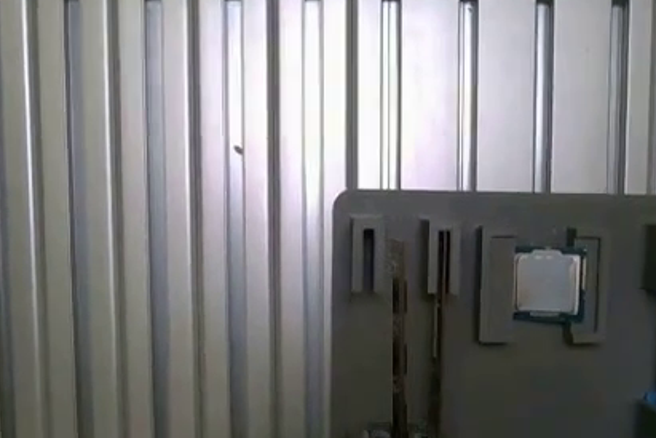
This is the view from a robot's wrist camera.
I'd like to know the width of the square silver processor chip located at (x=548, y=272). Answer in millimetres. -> 33 mm.
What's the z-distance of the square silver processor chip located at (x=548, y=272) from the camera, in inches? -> 12.2 in.
